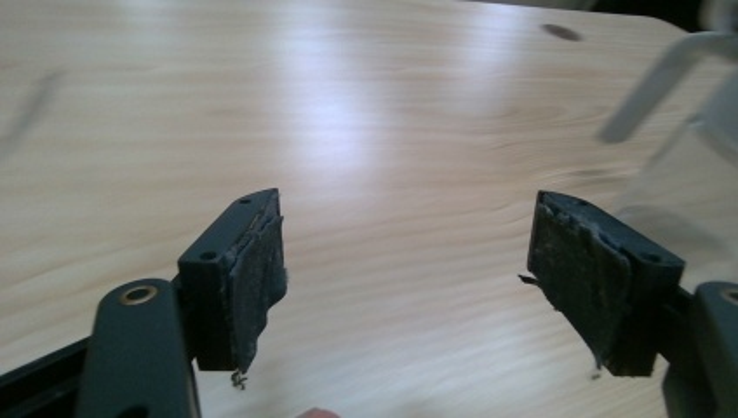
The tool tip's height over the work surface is 2.1 inches.
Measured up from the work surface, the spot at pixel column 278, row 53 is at 0.0 inches.
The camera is 5.2 inches above the work surface.
